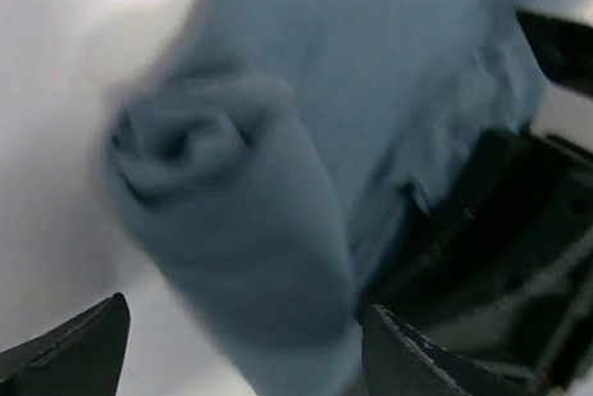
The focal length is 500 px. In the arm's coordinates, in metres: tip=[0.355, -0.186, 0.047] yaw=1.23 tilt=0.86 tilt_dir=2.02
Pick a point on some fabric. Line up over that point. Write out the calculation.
Fabric: pixel (324, 100)
Spot straight below the gripper: (221, 300)
Offset right in the image ≈ 0.052 m
Offset up in the image ≈ 0.060 m
Image right, in the arm's axes = (cos(yaw), sin(yaw)) = (cos(1.23), sin(1.23)) = (0.334, 0.942)
Image up, in the arm's axes = (-sin(yaw), cos(yaw)) = (-0.942, 0.334)
Move = offset right · image right + offset up · image up = 0.052 · (0.334, 0.942) + 0.060 · (-0.942, 0.334) = (-0.039, 0.069) m
New position = tip + move = (0.355, -0.186) + (-0.039, 0.069) = (0.316, -0.117) m
Length of the move = √((-0.039)² + 0.069²) = 0.079 m
Already lined up (within 0.02 m)? 0.079 ≥ 0.02, so no
